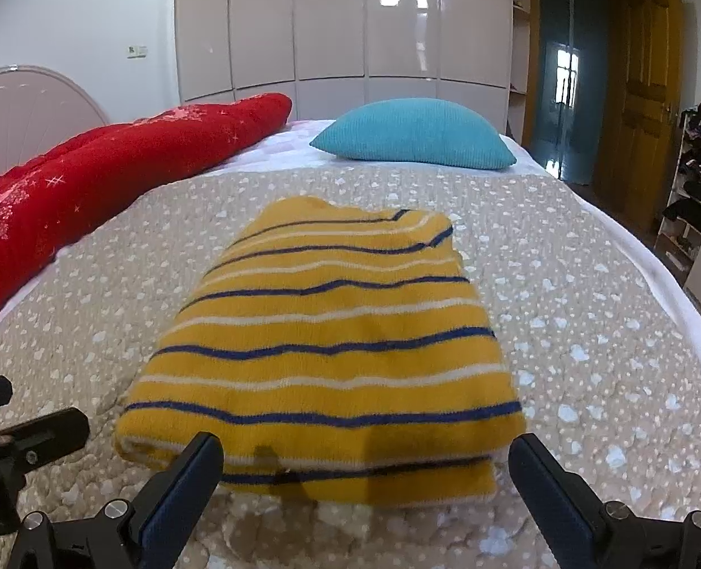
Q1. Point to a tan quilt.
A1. x=569, y=296

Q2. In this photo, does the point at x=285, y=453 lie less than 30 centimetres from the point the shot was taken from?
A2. yes

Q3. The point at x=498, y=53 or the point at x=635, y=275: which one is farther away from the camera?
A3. the point at x=498, y=53

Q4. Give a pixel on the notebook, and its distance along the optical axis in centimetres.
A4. notebook not visible

